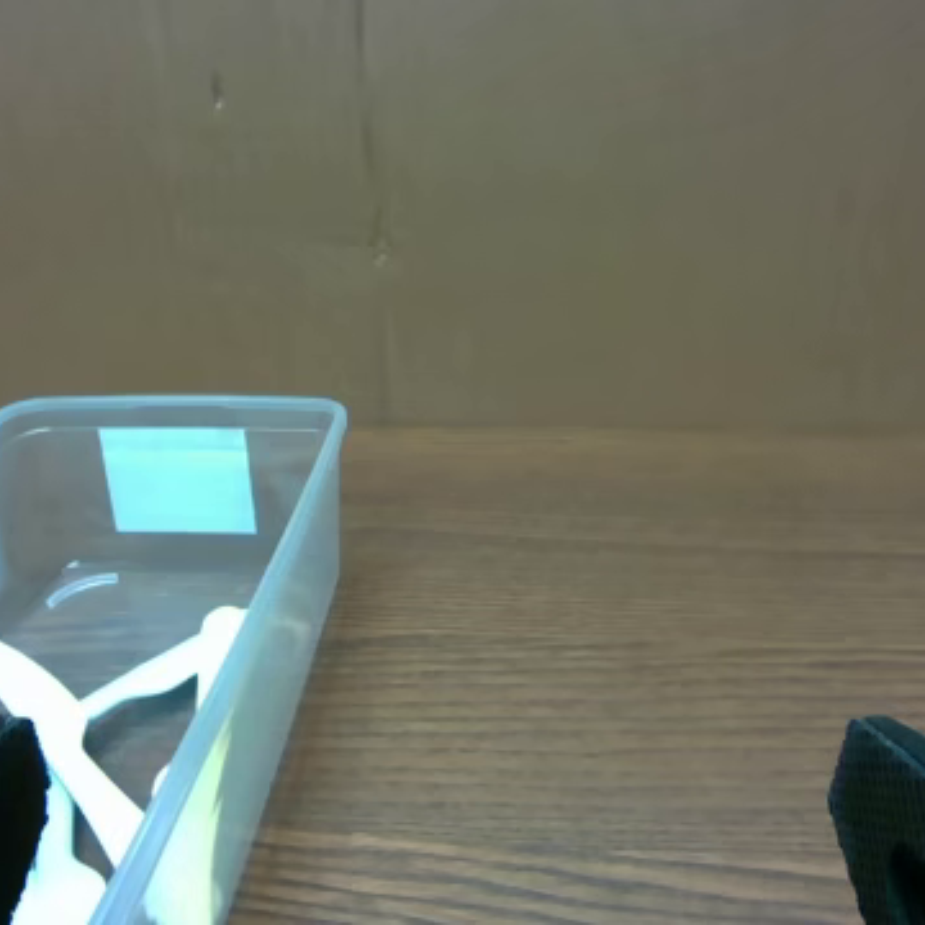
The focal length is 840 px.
Is the container located at 129,512 located at the right of the gripper, in this picture? Reply YES or NO.
Answer:
NO
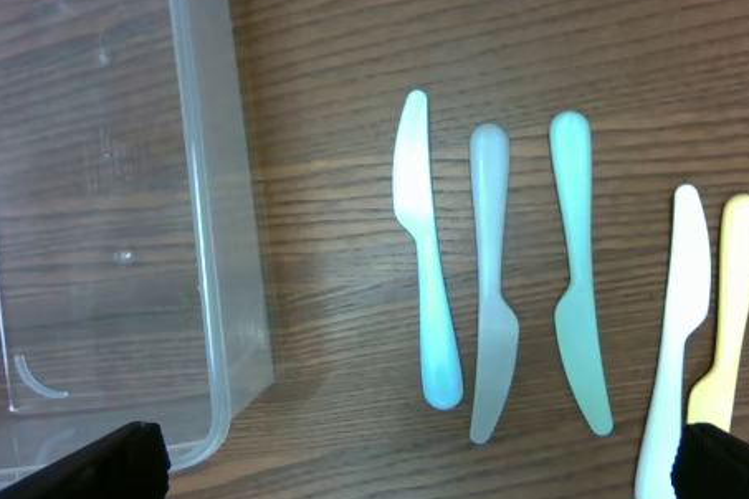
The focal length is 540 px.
Is the container located at 76,294 located at the right of the gripper, in this picture? Reply YES or NO.
Answer:
NO
